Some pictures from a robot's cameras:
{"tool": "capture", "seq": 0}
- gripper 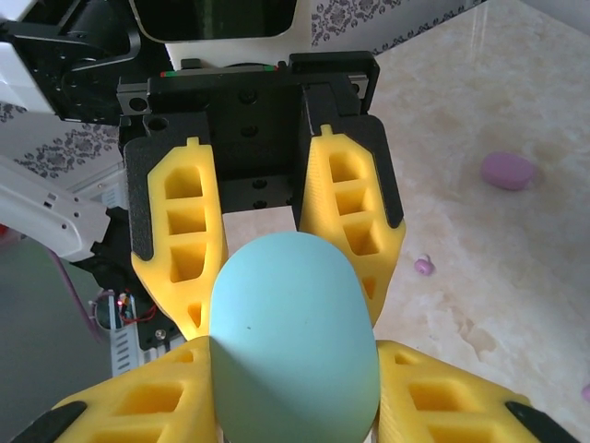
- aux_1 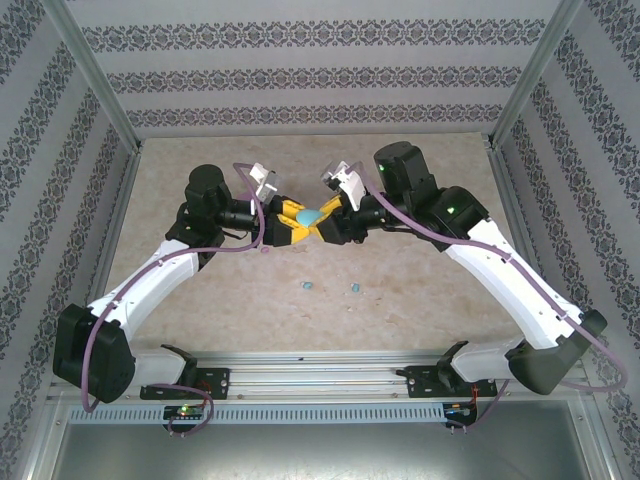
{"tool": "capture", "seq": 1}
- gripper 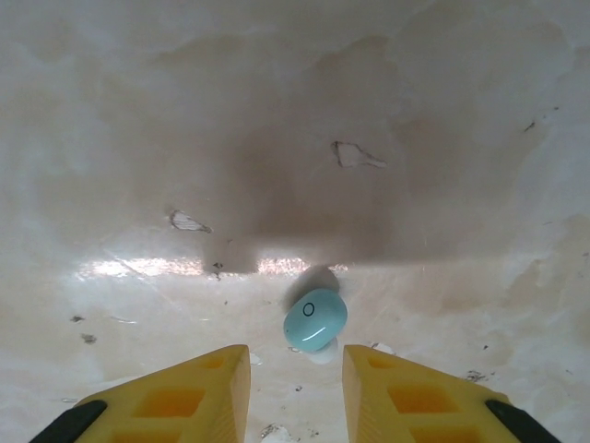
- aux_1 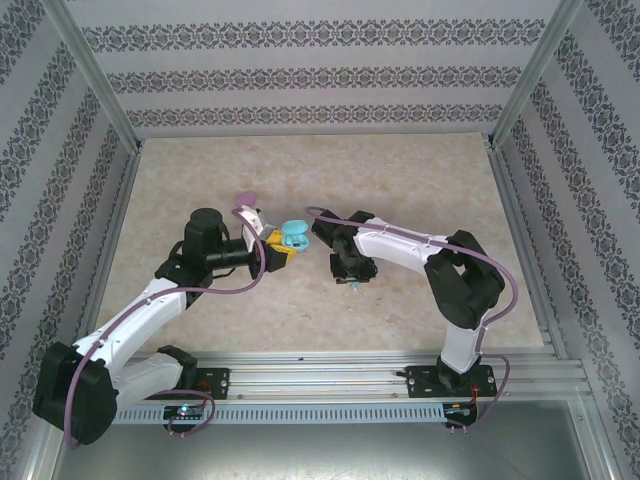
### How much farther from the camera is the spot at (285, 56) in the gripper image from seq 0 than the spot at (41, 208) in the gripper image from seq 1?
3.3 cm

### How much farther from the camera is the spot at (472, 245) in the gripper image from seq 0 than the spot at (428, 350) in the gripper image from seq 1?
31.4 cm

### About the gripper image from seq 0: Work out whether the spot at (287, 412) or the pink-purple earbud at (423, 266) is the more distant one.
the pink-purple earbud at (423, 266)

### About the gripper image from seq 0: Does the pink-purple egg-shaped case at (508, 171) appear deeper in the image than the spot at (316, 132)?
yes

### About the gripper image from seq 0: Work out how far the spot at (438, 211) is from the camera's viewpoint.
48.3 cm

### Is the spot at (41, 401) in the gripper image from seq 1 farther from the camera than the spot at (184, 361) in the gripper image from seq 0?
yes

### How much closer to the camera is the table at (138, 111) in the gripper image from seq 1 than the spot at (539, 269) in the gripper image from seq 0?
31.4 cm

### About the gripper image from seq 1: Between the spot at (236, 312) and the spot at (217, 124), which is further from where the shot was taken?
the spot at (236, 312)

